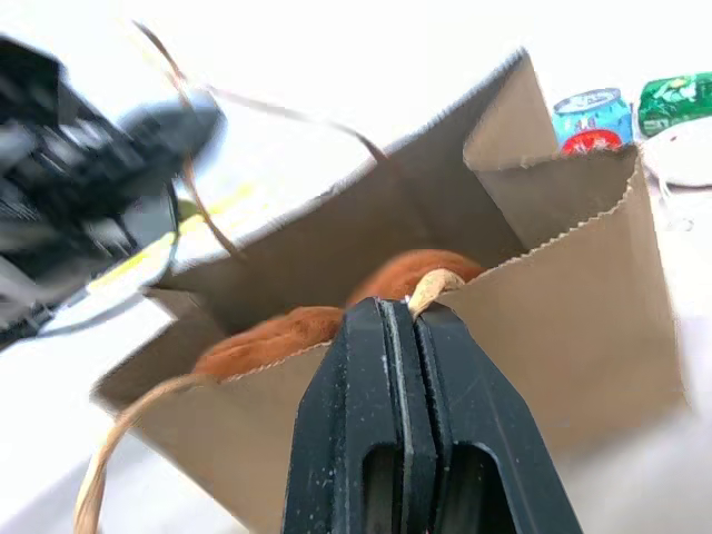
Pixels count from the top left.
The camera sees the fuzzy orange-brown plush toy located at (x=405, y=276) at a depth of 19.9 centimetres.
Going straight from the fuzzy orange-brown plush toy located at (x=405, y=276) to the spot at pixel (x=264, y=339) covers 7.0 centimetres.
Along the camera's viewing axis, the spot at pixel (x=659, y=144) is 33.9 centimetres out.
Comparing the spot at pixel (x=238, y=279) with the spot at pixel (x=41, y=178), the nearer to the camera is the spot at pixel (x=41, y=178).
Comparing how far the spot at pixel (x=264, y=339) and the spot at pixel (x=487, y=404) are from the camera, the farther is the spot at pixel (x=264, y=339).
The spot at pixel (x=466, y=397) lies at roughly 6.3 centimetres from the camera.
